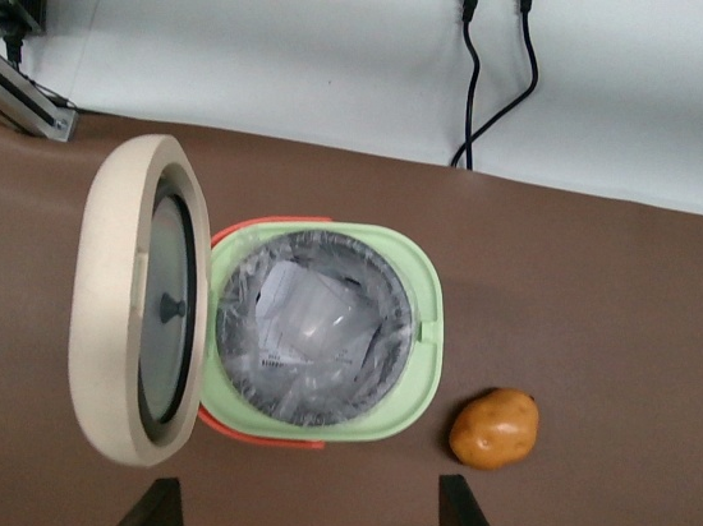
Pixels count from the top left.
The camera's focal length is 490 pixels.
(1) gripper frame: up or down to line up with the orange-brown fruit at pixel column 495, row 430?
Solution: Down.
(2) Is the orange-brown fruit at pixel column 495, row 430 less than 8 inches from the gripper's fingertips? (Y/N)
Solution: N.
